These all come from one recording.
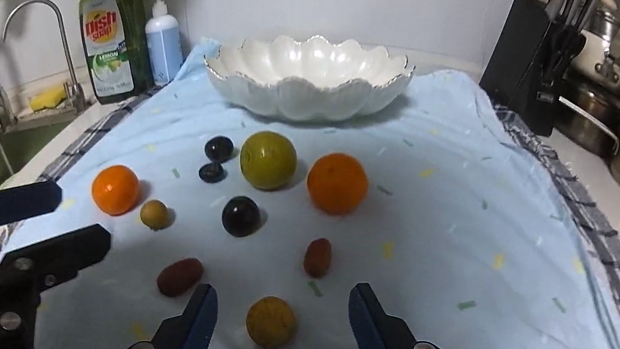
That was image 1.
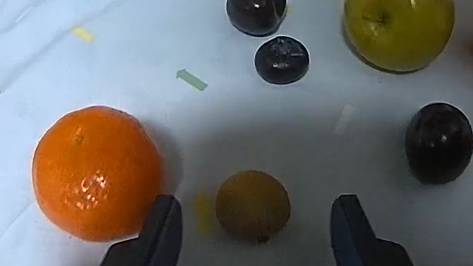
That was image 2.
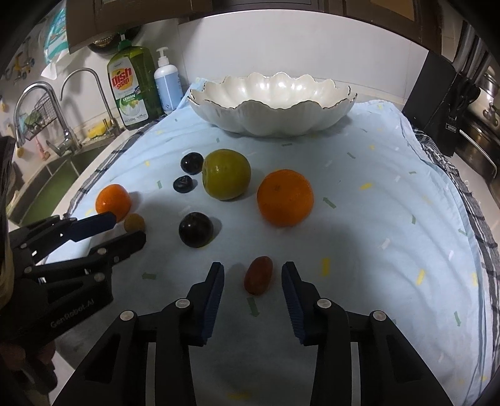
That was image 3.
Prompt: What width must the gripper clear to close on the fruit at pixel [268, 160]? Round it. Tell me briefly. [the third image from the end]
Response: Something like 5 centimeters.

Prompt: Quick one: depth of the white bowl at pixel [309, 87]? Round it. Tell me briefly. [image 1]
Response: 28 centimeters, roughly.

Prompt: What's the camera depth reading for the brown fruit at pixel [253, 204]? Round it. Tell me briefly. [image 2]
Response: 13 centimeters from the camera.

